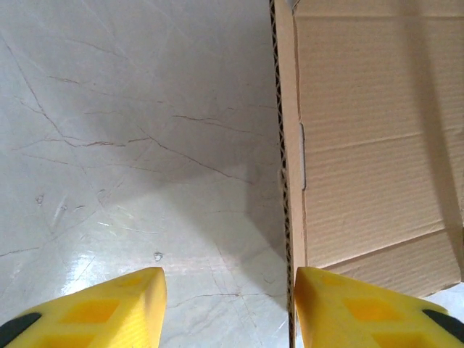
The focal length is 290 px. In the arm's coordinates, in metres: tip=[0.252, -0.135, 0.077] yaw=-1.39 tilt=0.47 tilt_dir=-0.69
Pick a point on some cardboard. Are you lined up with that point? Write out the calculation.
Cardboard: at (370, 72)
Spot straight below the gripper: (187, 225)
Error right in the picture ≈ 0.111 m
Error up in the picture ≈ 0.083 m
Picture right, in the arm's axes = (cos(yaw), sin(yaw)) = (cos(-1.39), sin(-1.39)) = (0.180, -0.984)
Picture up, in the arm's axes = (-sin(yaw), cos(yaw)) = (0.984, 0.180)
Move = error right × picture right + error up × picture up = 0.111 × (0.180, -0.984) + 0.083 × (0.984, 0.180) = (0.102, -0.094) m
New position = tip + move = (0.252, -0.135) + (0.102, -0.094) = (0.354, -0.229) m
Length of the move = √(0.102² + (-0.094)²) = 0.139 m
Lined up (within 0.02 m)? 0.139 ≥ 0.02, so no
